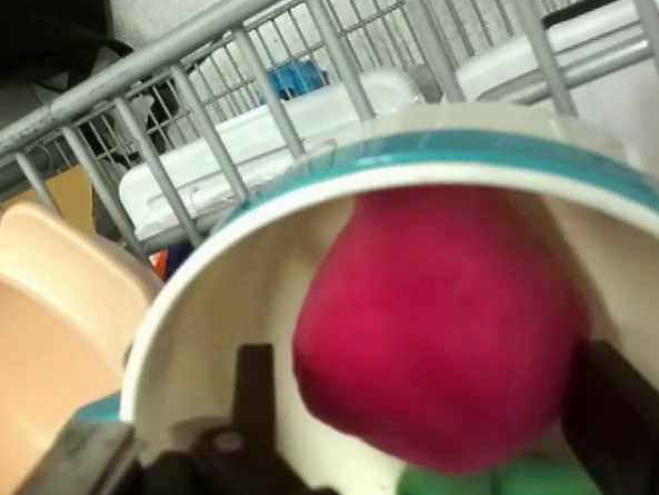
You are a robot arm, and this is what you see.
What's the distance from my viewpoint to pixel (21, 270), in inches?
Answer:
6.7
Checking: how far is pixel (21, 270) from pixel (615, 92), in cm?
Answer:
49.8
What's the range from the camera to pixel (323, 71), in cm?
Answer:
92.7
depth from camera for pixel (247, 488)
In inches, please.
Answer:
4.2
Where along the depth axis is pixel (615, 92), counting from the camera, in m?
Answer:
0.581
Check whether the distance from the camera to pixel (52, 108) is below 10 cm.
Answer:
no
